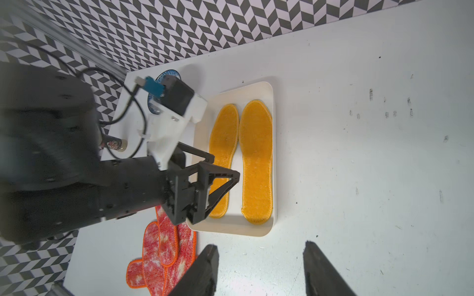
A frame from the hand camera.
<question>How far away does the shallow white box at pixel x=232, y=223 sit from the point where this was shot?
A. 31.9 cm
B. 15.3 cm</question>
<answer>A.</answer>
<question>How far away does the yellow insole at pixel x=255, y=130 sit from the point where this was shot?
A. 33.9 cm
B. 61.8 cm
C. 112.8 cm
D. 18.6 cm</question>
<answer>A.</answer>
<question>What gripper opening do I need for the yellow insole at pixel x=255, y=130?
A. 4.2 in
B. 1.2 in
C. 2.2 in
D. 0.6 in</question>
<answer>C.</answer>
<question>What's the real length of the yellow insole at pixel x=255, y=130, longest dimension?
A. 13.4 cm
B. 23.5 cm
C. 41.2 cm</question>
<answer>B.</answer>
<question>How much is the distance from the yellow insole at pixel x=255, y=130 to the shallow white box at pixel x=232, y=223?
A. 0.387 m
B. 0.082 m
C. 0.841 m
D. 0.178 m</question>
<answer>D.</answer>
